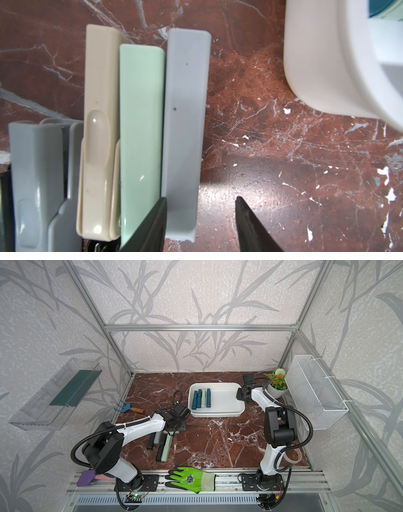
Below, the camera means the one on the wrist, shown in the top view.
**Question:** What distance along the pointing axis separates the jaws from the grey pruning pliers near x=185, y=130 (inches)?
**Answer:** 0.7

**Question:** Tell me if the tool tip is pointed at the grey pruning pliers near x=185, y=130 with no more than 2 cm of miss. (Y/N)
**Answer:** N

